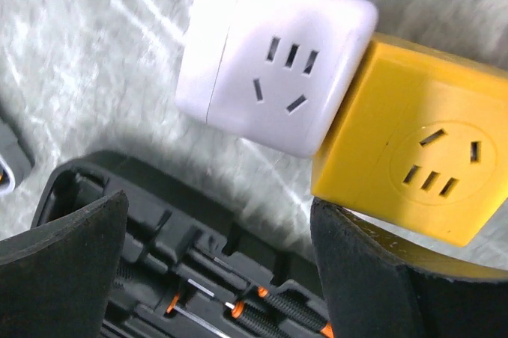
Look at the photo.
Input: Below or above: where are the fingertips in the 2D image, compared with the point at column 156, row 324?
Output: In the 2D image, the fingertips are above the point at column 156, row 324.
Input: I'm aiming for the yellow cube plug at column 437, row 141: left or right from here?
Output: Confirmed: right.
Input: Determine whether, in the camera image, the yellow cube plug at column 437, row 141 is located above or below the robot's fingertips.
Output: In the camera image, the yellow cube plug at column 437, row 141 is above the robot's fingertips.
